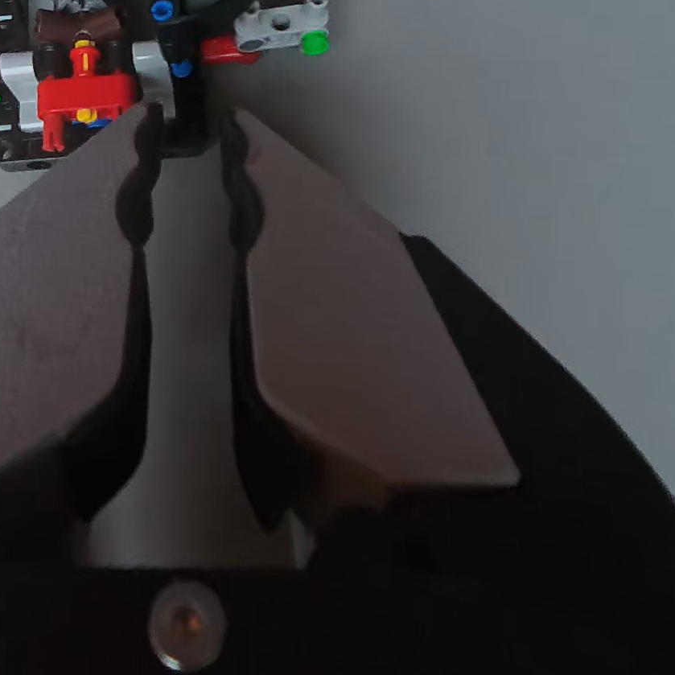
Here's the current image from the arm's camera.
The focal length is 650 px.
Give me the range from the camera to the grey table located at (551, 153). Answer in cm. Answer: ~17.7 cm
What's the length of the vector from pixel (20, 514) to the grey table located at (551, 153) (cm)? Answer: ~15.7 cm
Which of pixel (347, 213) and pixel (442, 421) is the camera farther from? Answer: pixel (347, 213)
